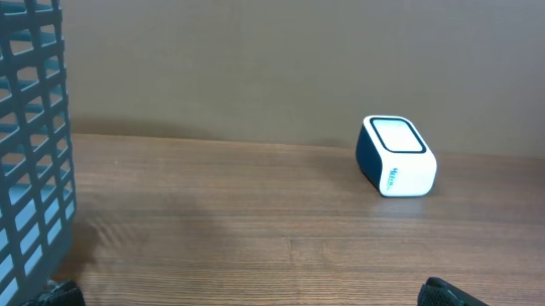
**Question:** In a horizontally flipped print of this photo, which half, right or left, should you tell a friend to check for the scanner?
**Answer:** Left

**Question:** Placing a thin print of this photo face down on a lightbox and looking down through the paper, which side would the scanner appear on: right or left?
**Answer:** Left

